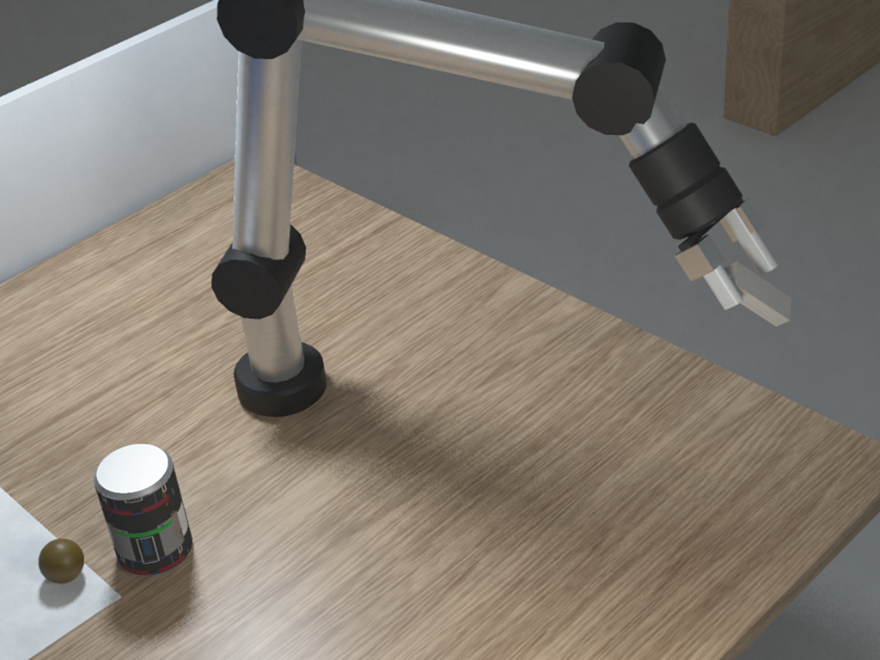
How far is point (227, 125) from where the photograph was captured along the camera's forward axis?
6.476 ft

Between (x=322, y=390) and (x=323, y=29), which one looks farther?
(x=322, y=390)

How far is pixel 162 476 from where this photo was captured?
1.32 meters

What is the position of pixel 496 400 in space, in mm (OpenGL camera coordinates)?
(60, -76, -1537)

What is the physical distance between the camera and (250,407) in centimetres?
154.4

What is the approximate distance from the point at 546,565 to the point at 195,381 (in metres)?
0.48

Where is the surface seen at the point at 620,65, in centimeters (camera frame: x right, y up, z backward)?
(16.0, 23.5, -127.4)

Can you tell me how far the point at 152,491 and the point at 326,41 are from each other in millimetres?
437

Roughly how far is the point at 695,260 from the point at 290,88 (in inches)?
15.89

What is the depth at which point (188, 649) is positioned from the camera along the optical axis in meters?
1.29

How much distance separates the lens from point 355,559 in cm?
136.7

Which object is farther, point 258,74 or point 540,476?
point 540,476

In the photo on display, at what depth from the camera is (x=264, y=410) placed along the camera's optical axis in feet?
5.04

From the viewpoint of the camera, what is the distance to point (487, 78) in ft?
4.28

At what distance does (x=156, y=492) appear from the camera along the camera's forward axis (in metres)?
1.31

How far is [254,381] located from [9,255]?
0.45 metres

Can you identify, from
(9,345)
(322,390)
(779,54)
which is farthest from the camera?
(779,54)
